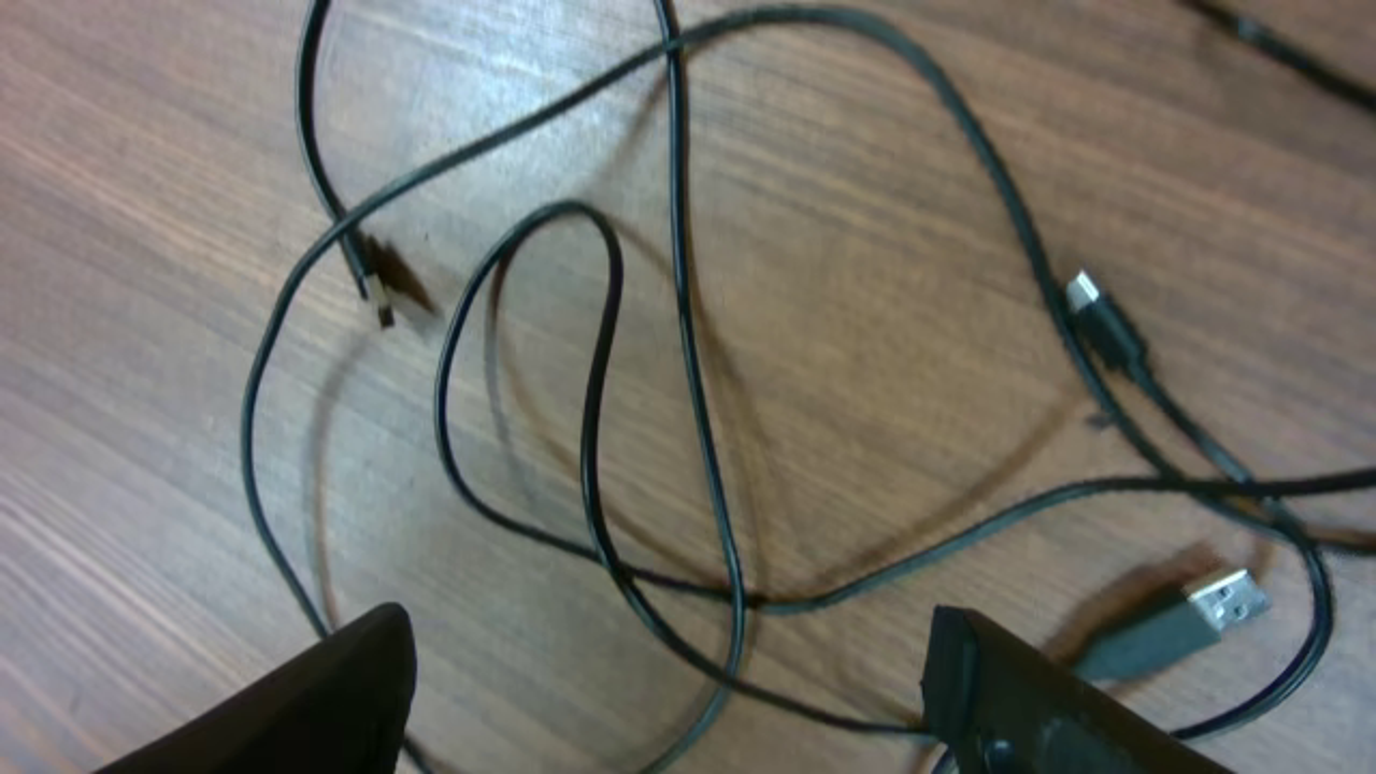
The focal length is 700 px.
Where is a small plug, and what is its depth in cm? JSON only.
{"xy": [1177, 624], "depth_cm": 16.2}
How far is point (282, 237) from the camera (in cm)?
23.3
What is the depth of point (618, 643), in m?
0.214
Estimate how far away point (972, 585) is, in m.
0.181
